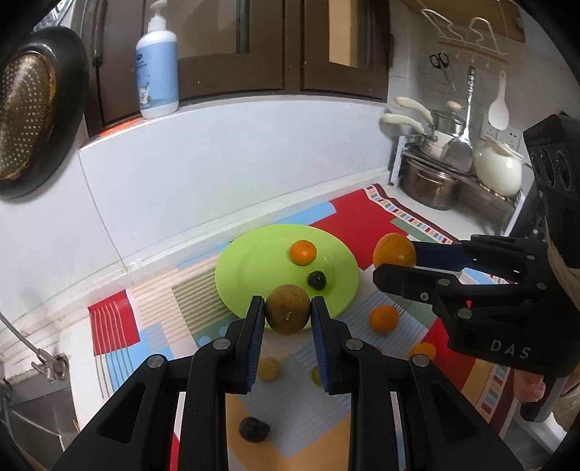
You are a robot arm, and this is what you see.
Prompt: Report the point-to-point distance between the green plate at <254, 263> and the brown fruit at <289, 301>. In cm, please. A rough figure will do.
Response: 25 centimeters.

Prompt: Which one's nearer, the brown fruit at <289, 301> or the green plate?
Response: The brown fruit.

Prompt: Am I right that the brown fruit at <289, 301> is wider than 1 centimeter? True or false?
Response: True.

